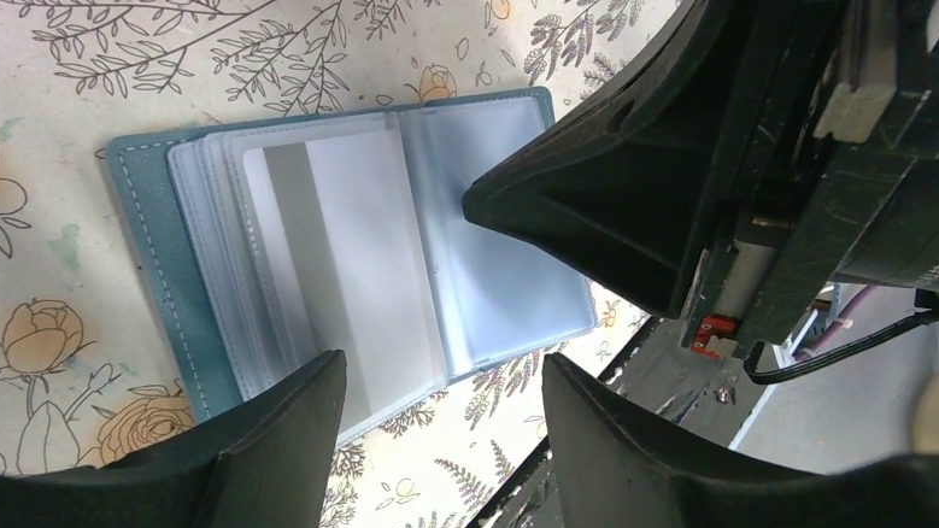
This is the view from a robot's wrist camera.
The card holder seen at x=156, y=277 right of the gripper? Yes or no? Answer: No
